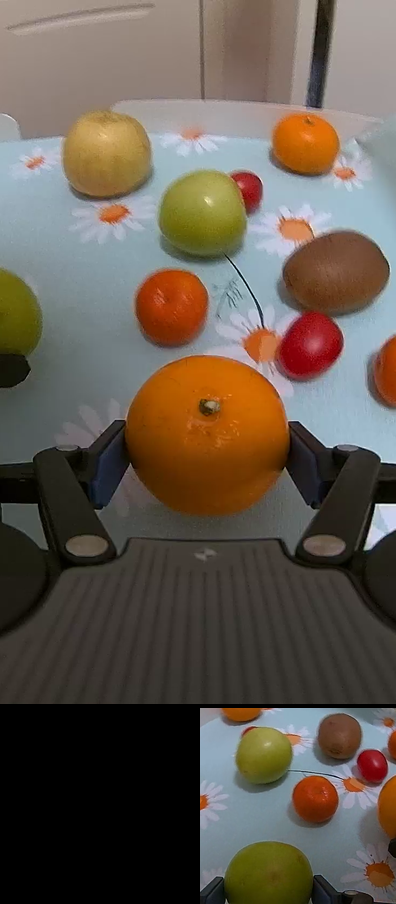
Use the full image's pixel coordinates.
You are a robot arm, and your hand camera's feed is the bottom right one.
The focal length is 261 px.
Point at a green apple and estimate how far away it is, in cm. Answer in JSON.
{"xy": [268, 883], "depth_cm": 12.3}
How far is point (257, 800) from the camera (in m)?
0.251
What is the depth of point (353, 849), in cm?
20.2
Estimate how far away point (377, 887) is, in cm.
17.9
